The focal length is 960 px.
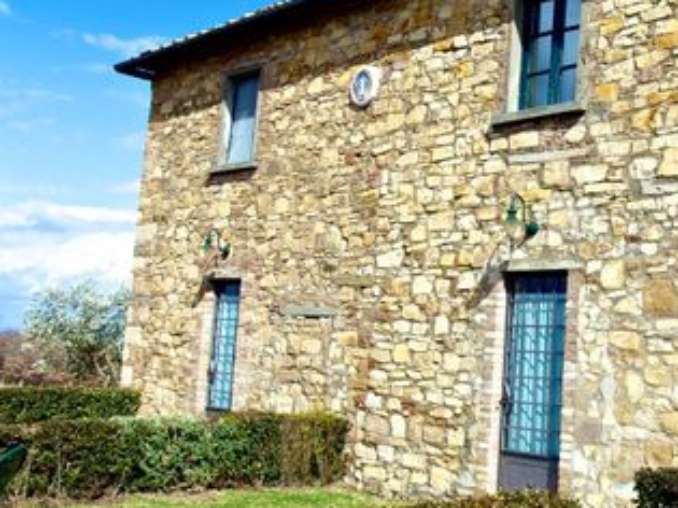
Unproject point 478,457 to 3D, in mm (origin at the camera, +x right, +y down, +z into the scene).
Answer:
(1361, 1962, 9333)

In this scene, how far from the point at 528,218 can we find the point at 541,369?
1436mm

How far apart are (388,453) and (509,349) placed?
6.47 feet

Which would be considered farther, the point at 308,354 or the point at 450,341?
the point at 308,354

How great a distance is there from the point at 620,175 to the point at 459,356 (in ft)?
8.44

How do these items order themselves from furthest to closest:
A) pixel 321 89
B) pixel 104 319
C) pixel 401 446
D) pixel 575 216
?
pixel 104 319, pixel 321 89, pixel 401 446, pixel 575 216

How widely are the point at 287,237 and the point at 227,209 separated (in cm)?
154

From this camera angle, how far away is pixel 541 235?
29.4ft

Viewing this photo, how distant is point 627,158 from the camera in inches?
325

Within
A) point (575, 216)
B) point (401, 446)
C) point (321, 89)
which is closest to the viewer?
point (575, 216)

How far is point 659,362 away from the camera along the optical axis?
7.78m

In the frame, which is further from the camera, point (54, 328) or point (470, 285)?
point (54, 328)

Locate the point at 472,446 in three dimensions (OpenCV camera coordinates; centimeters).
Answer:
(131, 187, 941)

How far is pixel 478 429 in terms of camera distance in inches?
368

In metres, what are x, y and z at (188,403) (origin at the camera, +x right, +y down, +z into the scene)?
(-1.92, 1.99, 13.80)

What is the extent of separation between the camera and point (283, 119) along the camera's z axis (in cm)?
1283

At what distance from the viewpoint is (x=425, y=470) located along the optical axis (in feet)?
32.5

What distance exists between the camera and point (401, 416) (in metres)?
10.3

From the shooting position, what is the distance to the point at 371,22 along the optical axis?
37.9 ft

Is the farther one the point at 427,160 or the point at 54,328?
the point at 54,328

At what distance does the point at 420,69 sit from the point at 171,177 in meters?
5.46

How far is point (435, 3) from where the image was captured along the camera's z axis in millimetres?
10589

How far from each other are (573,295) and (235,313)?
5912 mm
